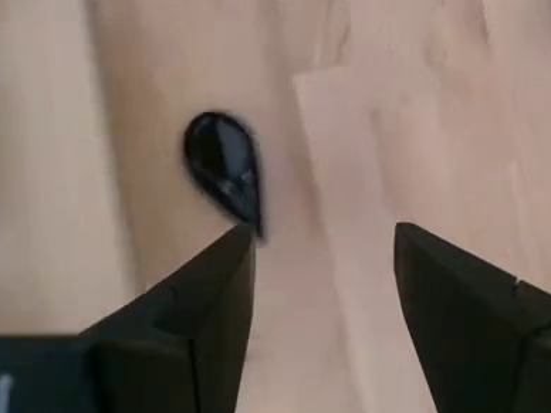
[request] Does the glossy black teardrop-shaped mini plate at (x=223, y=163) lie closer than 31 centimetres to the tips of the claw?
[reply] Yes.
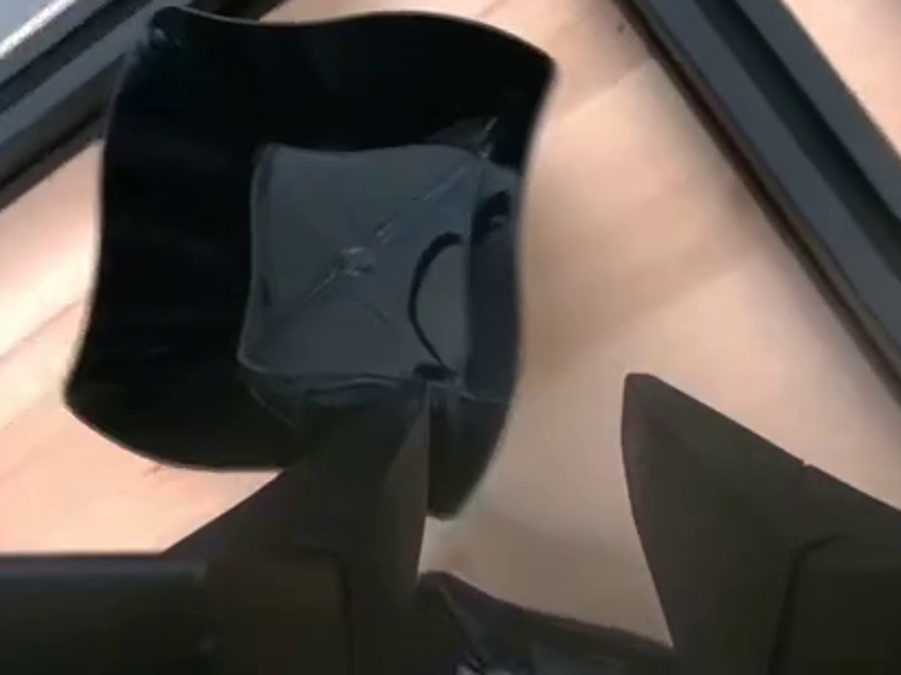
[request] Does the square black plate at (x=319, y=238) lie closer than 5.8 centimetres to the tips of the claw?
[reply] No.
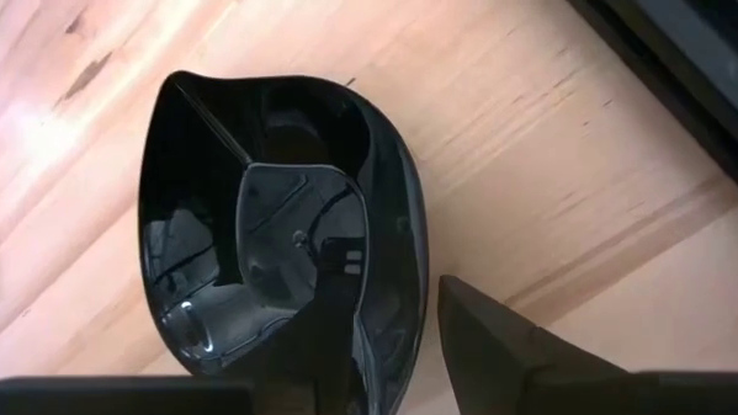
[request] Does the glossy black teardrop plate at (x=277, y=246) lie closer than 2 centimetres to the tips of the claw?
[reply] No.
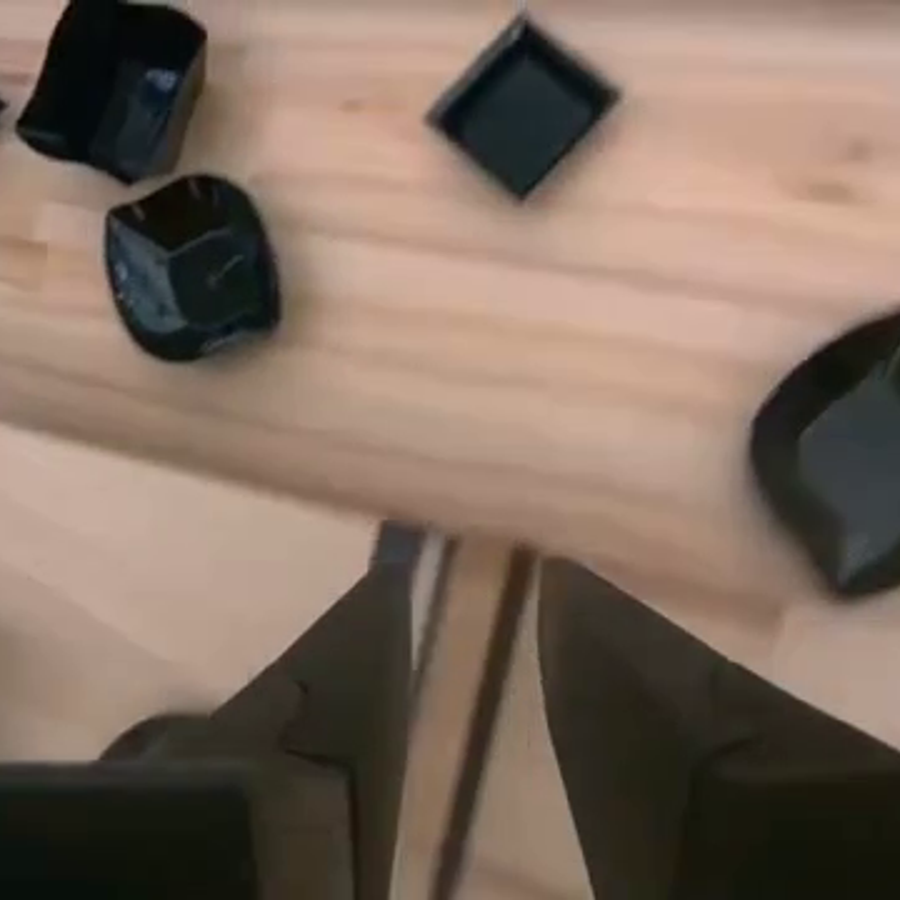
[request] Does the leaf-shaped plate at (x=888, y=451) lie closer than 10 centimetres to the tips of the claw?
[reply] No.
